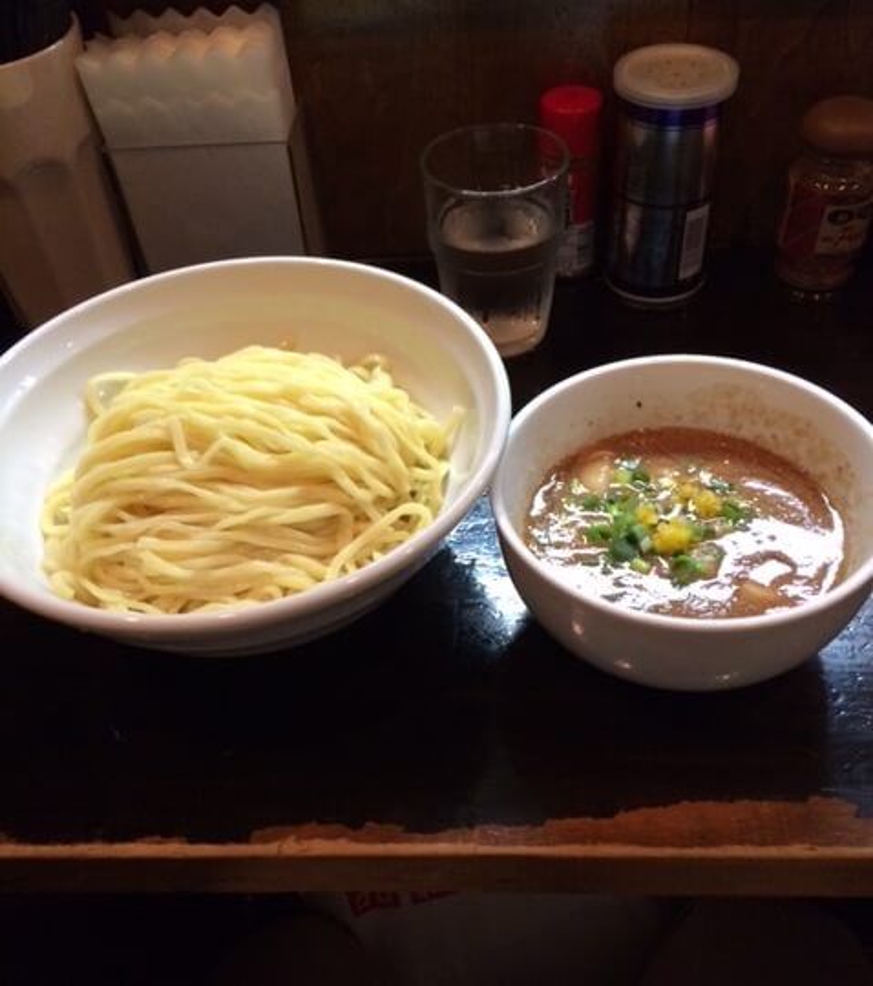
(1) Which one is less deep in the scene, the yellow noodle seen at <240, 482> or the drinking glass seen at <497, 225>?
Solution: The yellow noodle
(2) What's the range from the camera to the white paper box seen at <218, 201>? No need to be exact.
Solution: 29 in
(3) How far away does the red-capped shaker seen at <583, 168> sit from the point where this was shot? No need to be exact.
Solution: 29 in
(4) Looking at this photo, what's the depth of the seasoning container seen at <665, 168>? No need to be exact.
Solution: 28 in
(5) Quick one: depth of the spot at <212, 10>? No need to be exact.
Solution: 29 in
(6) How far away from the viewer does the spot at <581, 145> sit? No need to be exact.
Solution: 29 in
